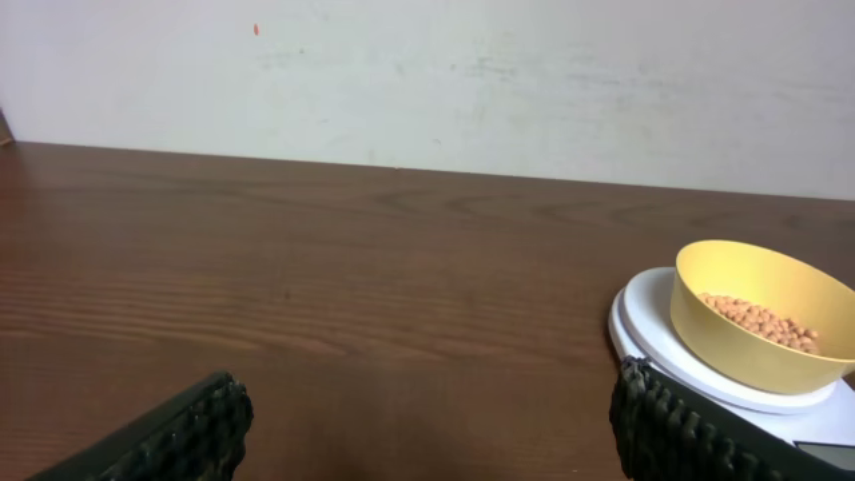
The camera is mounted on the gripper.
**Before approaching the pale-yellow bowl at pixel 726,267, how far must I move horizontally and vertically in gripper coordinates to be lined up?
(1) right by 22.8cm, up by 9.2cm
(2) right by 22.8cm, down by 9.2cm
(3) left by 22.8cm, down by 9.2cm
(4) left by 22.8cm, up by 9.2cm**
(2)

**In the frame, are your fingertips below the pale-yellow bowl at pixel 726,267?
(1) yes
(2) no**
(1)

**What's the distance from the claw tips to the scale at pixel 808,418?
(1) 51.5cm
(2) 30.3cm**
(2)

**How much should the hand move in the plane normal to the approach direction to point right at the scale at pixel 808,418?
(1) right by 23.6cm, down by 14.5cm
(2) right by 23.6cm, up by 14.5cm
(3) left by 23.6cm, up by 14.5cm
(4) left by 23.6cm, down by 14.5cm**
(1)

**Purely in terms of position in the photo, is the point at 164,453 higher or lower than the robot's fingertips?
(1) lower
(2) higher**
(1)

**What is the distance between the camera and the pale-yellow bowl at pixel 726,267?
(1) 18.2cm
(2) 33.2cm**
(2)

